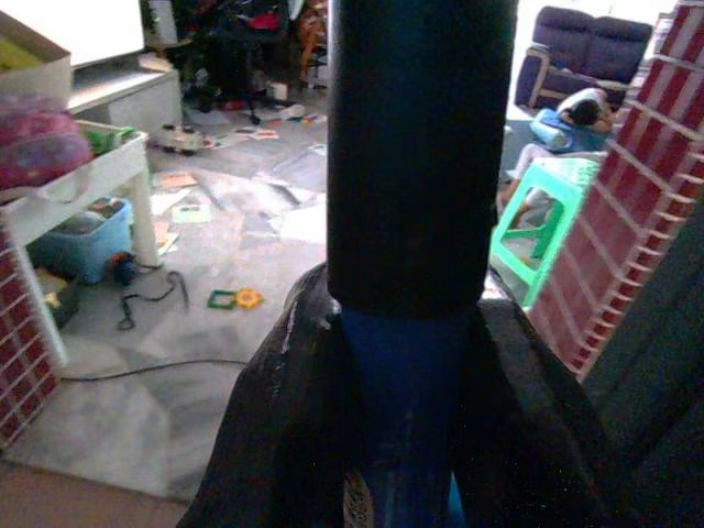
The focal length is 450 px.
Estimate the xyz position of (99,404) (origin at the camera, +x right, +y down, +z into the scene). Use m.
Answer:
(-0.529, 0.307, 0.946)

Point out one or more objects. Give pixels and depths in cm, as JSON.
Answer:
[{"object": "blue handle", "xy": [402, 418], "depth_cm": 7.1}]

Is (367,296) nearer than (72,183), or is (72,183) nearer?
(367,296)

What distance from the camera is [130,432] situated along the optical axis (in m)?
0.904

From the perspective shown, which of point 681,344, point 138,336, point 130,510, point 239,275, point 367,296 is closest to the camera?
point 367,296

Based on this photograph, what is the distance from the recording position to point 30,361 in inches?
33.85

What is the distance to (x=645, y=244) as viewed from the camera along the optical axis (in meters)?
0.440

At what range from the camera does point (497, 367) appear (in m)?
0.063

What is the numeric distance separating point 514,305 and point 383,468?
3.5 centimetres

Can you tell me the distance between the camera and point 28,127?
851 mm

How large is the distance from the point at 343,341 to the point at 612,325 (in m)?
0.497

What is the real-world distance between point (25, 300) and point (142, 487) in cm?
40.5

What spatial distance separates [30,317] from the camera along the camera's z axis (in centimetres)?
83.6

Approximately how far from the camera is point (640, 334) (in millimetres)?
460

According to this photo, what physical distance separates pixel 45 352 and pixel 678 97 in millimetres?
1091

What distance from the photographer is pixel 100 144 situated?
3.463ft

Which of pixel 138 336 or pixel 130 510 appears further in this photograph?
pixel 138 336

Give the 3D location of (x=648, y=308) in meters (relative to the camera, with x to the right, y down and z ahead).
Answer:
(0.297, 0.050, 0.445)
